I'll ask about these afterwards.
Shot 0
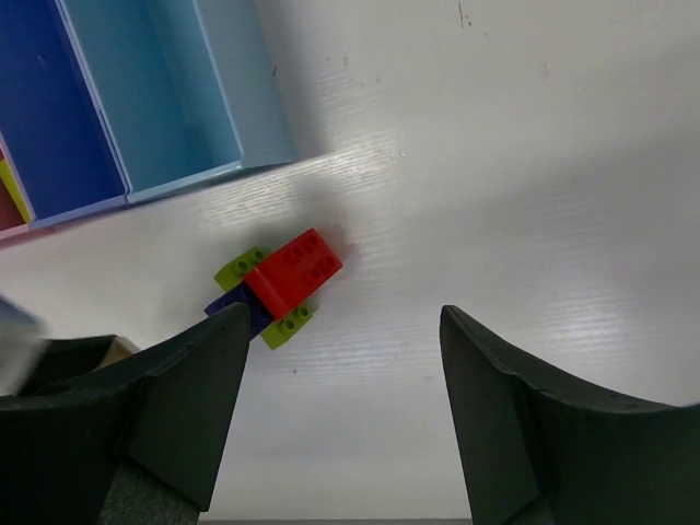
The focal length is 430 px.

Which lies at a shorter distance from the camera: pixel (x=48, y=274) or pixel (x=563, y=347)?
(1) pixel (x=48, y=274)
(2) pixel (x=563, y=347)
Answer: 2
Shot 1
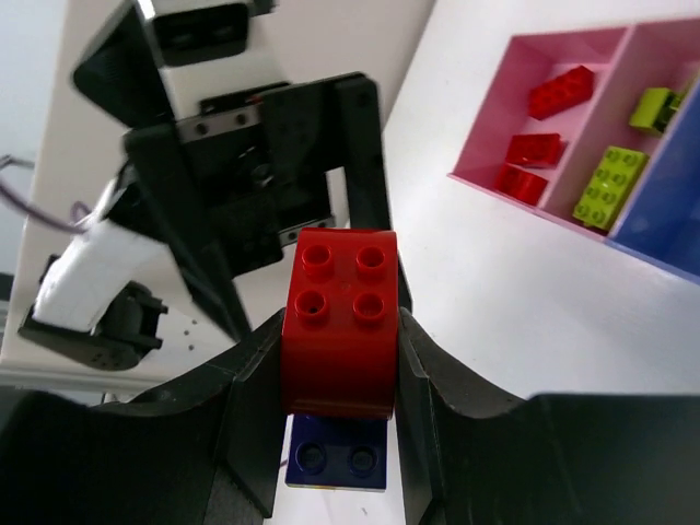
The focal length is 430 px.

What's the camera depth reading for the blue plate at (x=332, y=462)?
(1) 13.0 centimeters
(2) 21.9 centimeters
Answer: 1
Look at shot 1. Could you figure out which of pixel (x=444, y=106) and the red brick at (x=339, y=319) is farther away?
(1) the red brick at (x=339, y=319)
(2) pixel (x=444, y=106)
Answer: 2
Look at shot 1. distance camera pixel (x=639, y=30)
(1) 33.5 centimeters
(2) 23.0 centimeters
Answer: 1
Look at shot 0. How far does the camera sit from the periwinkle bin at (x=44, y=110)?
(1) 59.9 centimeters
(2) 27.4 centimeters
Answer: 2
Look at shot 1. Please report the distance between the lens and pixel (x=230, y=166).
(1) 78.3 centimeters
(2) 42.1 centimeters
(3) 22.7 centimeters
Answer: 3
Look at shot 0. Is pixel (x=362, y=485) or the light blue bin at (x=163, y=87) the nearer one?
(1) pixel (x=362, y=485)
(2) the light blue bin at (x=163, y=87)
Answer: 2
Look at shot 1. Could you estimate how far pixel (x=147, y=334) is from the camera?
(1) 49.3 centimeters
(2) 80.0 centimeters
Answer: 1
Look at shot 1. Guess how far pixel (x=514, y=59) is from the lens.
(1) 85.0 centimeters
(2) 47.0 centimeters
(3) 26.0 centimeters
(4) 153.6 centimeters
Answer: 2
